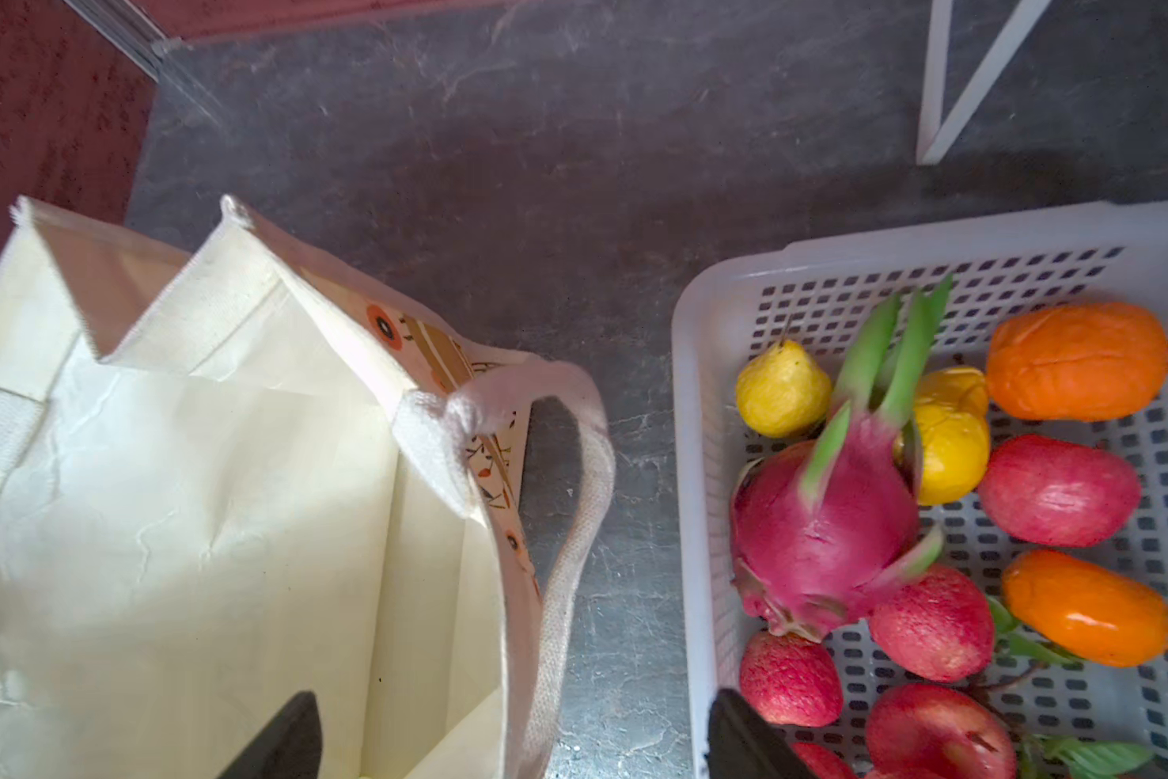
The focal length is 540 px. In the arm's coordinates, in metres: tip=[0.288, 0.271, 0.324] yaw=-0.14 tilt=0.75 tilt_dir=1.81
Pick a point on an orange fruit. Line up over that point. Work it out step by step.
Orange fruit: at (1078, 362)
Where the gripper would land: (643, 590)
Offset right in the picture ≈ 0.225 m
Offset up in the picture ≈ 0.111 m
Picture right, in the arm's axes = (cos(yaw), sin(yaw)) = (cos(-0.14), sin(-0.14)) = (0.990, -0.140)
Picture up, in the arm's axes = (-sin(yaw), cos(yaw)) = (0.140, 0.990)
Move = offset right * picture right + offset up * picture up = 0.225 * (0.990, -0.140) + 0.111 * (0.140, 0.990) = (0.238, 0.078) m
New position = tip + move = (0.288, 0.271) + (0.238, 0.078) = (0.526, 0.349) m
Distance to move = sqrt(0.238^2 + 0.078^2) = 0.250 m
Lined up already (within 0.02 m)? 0.250 >= 0.02, so no
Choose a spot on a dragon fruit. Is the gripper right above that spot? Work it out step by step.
Dragon fruit: at (829, 549)
Where the gripper would land: (643, 590)
Offset right in the picture ≈ 0.100 m
Offset up in the picture ≈ 0.027 m
Picture right, in the arm's axes = (cos(yaw), sin(yaw)) = (cos(-0.14), sin(-0.14)) = (0.990, -0.140)
Picture up, in the arm's axes = (-sin(yaw), cos(yaw)) = (0.140, 0.990)
Move = offset right * picture right + offset up * picture up = 0.100 * (0.990, -0.140) + 0.027 * (0.140, 0.990) = (0.103, 0.013) m
New position = tip + move = (0.288, 0.271) + (0.103, 0.013) = (0.391, 0.284) m
Distance to move = sqrt(0.103^2 + 0.013^2) = 0.104 m
Lined up (within 0.02 m)? 0.104 >= 0.02, so no
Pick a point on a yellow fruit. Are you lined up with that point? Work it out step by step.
Yellow fruit: at (782, 381)
Where the gripper would land: (643, 590)
Offset right in the picture ≈ 0.092 m
Offset up in the picture ≈ 0.118 m
Picture right, in the arm's axes = (cos(yaw), sin(yaw)) = (cos(-0.14), sin(-0.14)) = (0.990, -0.140)
Picture up, in the arm's axes = (-sin(yaw), cos(yaw)) = (0.140, 0.990)
Move = offset right * picture right + offset up * picture up = 0.092 * (0.990, -0.140) + 0.118 * (0.140, 0.990) = (0.108, 0.104) m
New position = tip + move = (0.288, 0.271) + (0.108, 0.104) = (0.396, 0.375) m
Distance to move = sqrt(0.108^2 + 0.104^2) = 0.150 m
Lined up (within 0.02 m)? 0.150 >= 0.02, so no
